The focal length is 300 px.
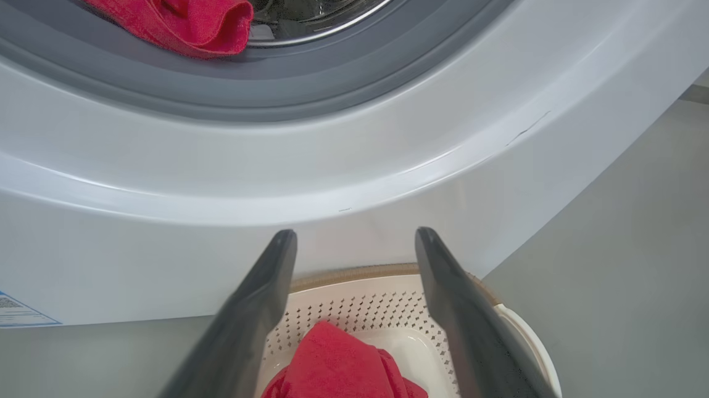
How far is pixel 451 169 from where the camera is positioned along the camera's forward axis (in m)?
0.225

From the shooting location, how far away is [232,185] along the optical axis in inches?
8.93

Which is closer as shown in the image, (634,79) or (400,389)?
(634,79)

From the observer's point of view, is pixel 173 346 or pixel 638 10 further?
pixel 173 346

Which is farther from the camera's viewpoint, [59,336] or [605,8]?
[59,336]

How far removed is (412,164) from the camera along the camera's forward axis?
0.227 metres

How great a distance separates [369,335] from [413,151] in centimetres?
29.0

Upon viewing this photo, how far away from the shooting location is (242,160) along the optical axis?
218mm

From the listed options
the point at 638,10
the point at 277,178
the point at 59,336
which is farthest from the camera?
the point at 59,336

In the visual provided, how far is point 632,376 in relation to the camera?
46.5cm

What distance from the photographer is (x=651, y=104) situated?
176 millimetres

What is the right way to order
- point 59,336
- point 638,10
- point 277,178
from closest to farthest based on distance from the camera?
point 638,10
point 277,178
point 59,336

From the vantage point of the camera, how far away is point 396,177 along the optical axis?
234 millimetres

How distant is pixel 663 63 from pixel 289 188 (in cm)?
24.5

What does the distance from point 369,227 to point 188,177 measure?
0.488 ft

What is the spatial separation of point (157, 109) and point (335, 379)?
0.274 metres

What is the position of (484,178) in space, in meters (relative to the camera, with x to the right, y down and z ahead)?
(0.099, -0.015, 0.228)

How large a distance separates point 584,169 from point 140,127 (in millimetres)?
310

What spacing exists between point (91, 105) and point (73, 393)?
12.22 inches

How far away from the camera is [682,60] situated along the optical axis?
15.9cm

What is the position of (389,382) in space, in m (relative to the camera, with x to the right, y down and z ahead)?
(0.035, 0.188, 0.299)

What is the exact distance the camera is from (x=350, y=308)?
0.364 m

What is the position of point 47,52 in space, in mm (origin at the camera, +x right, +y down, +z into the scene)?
(-167, -80, 158)
